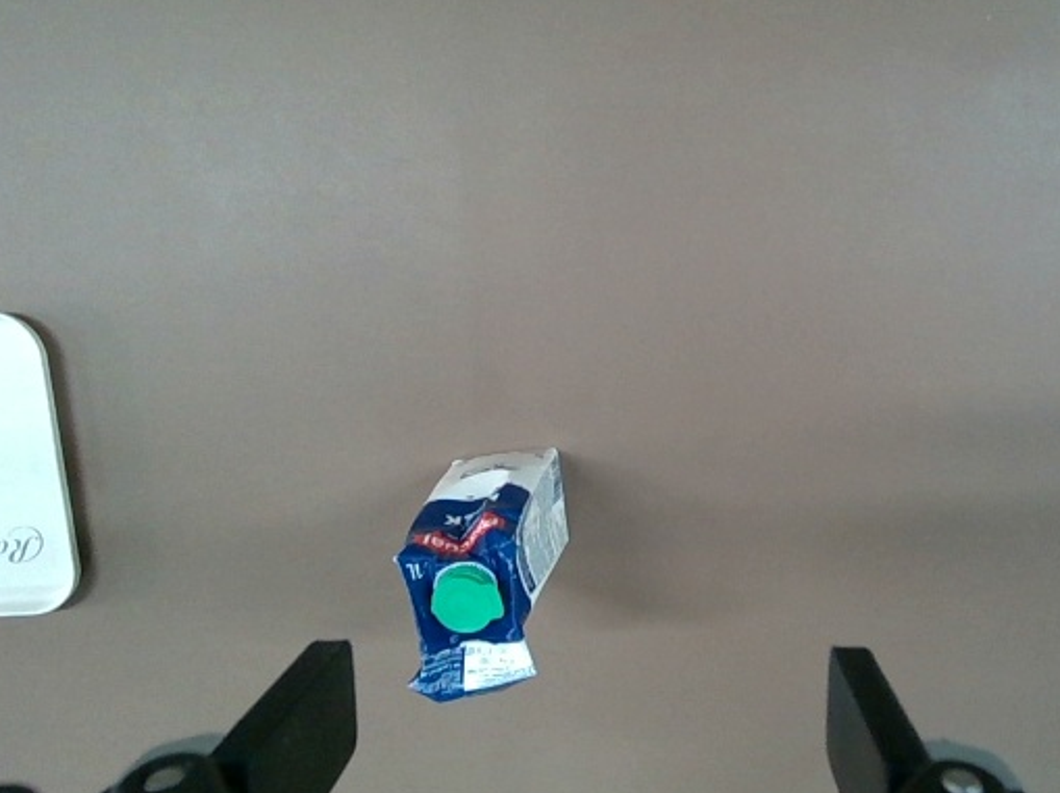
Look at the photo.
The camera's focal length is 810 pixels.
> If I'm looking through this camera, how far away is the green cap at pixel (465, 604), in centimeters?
38.6
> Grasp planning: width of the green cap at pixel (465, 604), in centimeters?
3.4
